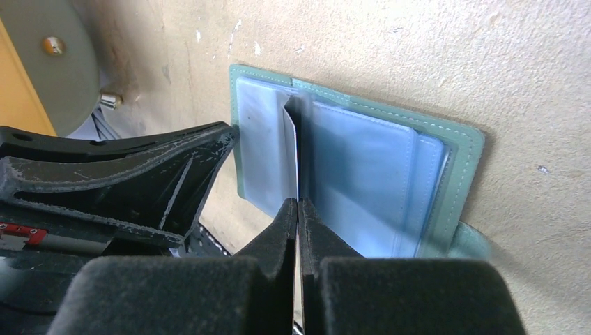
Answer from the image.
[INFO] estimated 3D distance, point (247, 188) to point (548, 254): 7.3 inches
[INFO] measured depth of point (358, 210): 6.2 inches
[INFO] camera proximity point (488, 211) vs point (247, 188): point (488, 211)
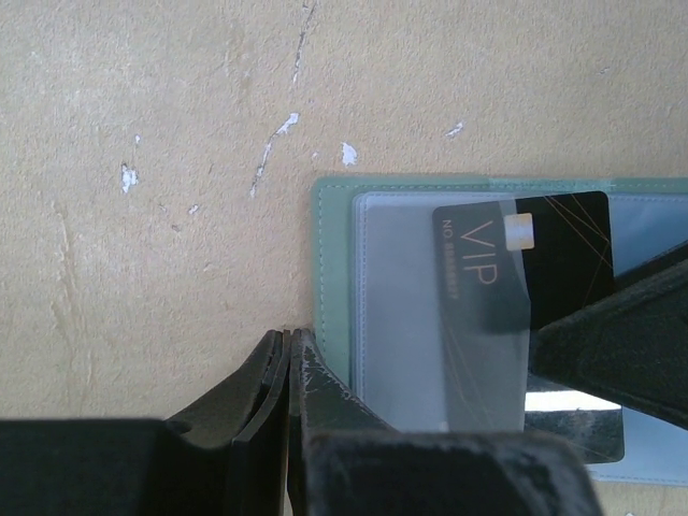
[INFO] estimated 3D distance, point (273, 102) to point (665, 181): 5.4 inches
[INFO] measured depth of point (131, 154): 5.6 inches
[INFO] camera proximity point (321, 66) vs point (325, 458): point (325, 458)
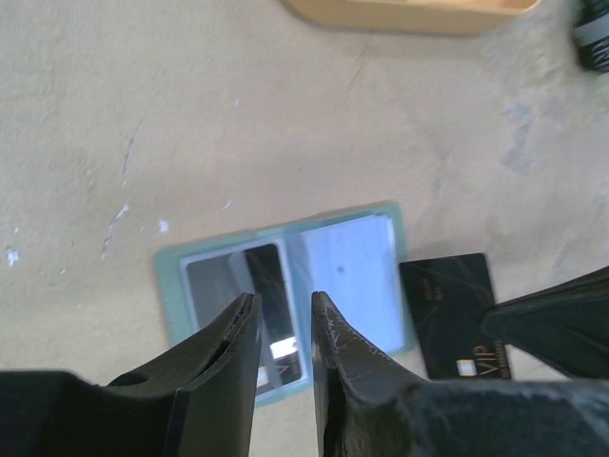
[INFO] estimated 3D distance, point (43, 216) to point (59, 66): 2.9 inches
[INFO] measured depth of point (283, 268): 9.5 inches
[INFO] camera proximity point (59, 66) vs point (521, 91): point (59, 66)
